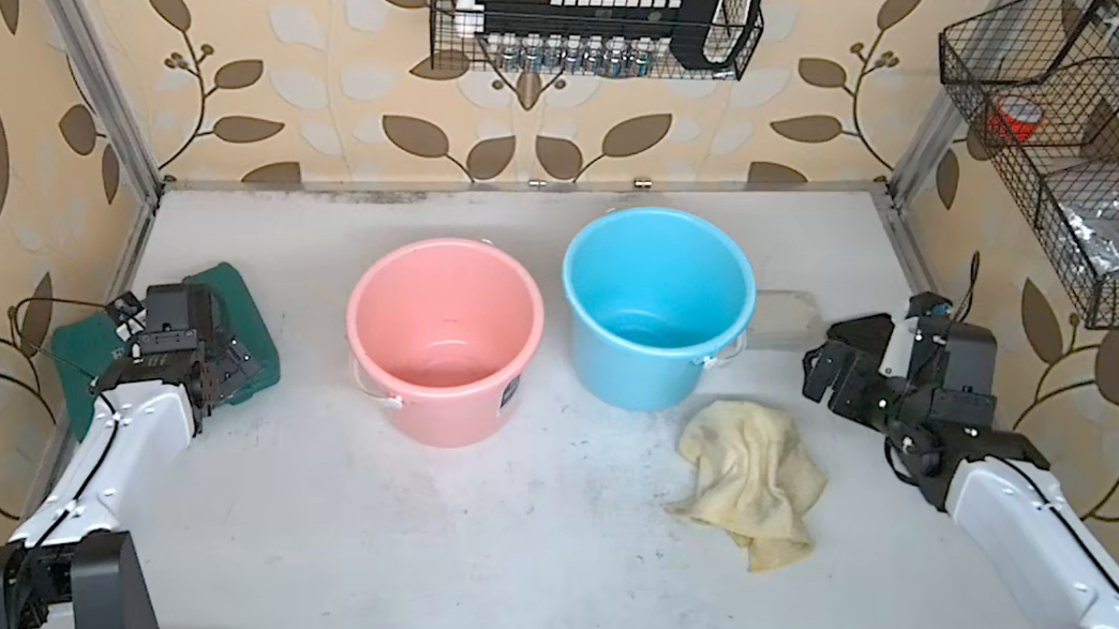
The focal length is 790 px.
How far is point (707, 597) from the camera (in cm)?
84.5
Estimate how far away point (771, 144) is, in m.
1.199
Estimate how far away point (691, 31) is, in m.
0.861
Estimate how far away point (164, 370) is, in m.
0.628
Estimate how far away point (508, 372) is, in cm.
81.1
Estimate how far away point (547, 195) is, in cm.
122.4
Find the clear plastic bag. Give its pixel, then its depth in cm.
(1108, 240), 72.1 cm
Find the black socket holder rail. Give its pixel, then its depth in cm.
(706, 15), 85.4 cm
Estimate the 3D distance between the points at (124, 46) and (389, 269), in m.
0.517
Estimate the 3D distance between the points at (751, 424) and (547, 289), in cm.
27.2
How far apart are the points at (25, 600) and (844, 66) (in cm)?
110.7
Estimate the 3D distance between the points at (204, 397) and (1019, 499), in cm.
61.2
